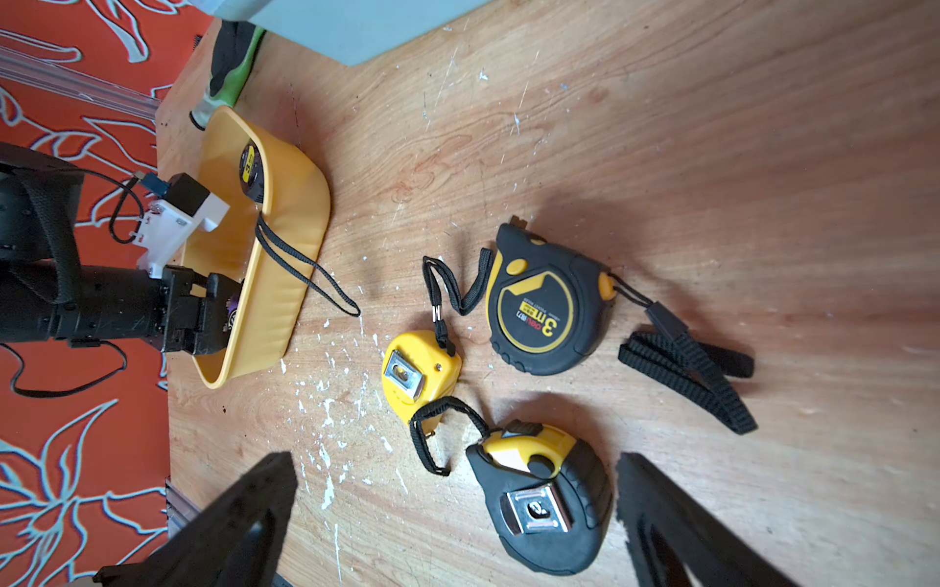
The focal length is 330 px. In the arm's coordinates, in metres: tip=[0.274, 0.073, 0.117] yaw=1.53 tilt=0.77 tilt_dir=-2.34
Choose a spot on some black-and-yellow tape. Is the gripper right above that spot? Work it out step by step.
Black-and-yellow tape: pixel (539, 507)
Spot straight below the gripper: (575, 388)
Offset right in the image: about -0.007 m
Offset up in the image: about -0.047 m
Image right, in the arm's axes = (cos(yaw), sin(yaw)) = (cos(1.53), sin(1.53)) = (0.041, 0.999)
Image up, in the arm's axes = (-sin(yaw), cos(yaw)) = (-0.999, 0.041)
Move = offset right * image right + offset up * image up = -0.007 * (0.041, 0.999) + (-0.047) * (-0.999, 0.041) = (0.047, -0.009) m
New position = tip + move = (0.274, 0.073) + (0.047, -0.009) = (0.321, 0.064) m
Length of the move = sqrt(0.047^2 + (-0.009)^2) = 0.048 m
Lined up (within 0.02 m)? 0.048 >= 0.02, so no
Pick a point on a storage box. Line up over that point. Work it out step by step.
Storage box: pixel (300, 204)
Spot straight below the gripper: (575, 388)
Offset right in the image: about -0.225 m
Offset up in the image: about 0.119 m
Image right, in the arm's axes = (cos(yaw), sin(yaw)) = (cos(1.53), sin(1.53)) = (0.041, 0.999)
Image up, in the arm's axes = (-sin(yaw), cos(yaw)) = (-0.999, 0.041)
Move = offset right * image right + offset up * image up = -0.225 * (0.041, 0.999) + 0.119 * (-0.999, 0.041) = (-0.128, -0.220) m
New position = tip + move = (0.274, 0.073) + (-0.128, -0.220) = (0.146, -0.147) m
Length of the move = sqrt((-0.128)^2 + (-0.220)^2) = 0.255 m
Lined up to begin with (within 0.02 m)? 0.255 >= 0.02, so no
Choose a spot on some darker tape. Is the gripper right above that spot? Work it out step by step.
Darker tape: pixel (250, 169)
Spot straight below the gripper: (575, 388)
Offset right in the image: about -0.312 m
Offset up in the image: about 0.162 m
Image right, in the arm's axes = (cos(yaw), sin(yaw)) = (cos(1.53), sin(1.53)) = (0.041, 0.999)
Image up, in the arm's axes = (-sin(yaw), cos(yaw)) = (-0.999, 0.041)
Move = offset right * image right + offset up * image up = -0.312 * (0.041, 0.999) + 0.162 * (-0.999, 0.041) = (-0.175, -0.305) m
New position = tip + move = (0.274, 0.073) + (-0.175, -0.305) = (0.099, -0.232) m
Length of the move = sqrt((-0.175)^2 + (-0.305)^2) = 0.352 m
Lined up (within 0.02 m)? 0.352 >= 0.02, so no
